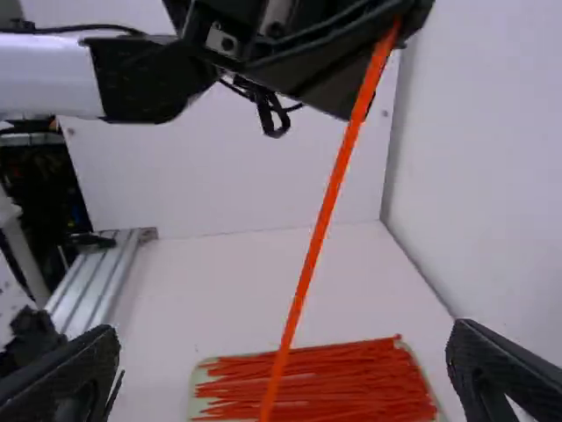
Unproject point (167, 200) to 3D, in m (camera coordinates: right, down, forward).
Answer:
(-0.292, -0.036, 0.876)

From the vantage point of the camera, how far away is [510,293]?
0.56 metres

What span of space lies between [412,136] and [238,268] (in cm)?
51.4

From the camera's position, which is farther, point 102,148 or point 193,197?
point 193,197

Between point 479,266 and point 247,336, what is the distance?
445 mm

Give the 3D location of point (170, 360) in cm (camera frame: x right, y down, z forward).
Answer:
(-19.2, 25.0, 58.9)

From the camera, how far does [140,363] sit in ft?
1.92

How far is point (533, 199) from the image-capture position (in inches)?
19.68

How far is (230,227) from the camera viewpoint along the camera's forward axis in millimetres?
934

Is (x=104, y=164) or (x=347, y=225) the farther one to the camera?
(x=347, y=225)

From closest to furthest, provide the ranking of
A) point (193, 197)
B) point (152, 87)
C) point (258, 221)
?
point (152, 87) → point (193, 197) → point (258, 221)

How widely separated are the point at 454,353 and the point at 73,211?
6.328 feet

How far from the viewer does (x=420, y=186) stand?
80.1 cm

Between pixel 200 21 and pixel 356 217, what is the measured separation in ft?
2.83

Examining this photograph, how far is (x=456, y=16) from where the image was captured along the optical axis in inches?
24.51

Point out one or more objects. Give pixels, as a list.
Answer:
- tie (320, 238)

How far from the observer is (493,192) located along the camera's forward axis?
0.57m

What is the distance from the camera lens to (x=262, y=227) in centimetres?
94.7
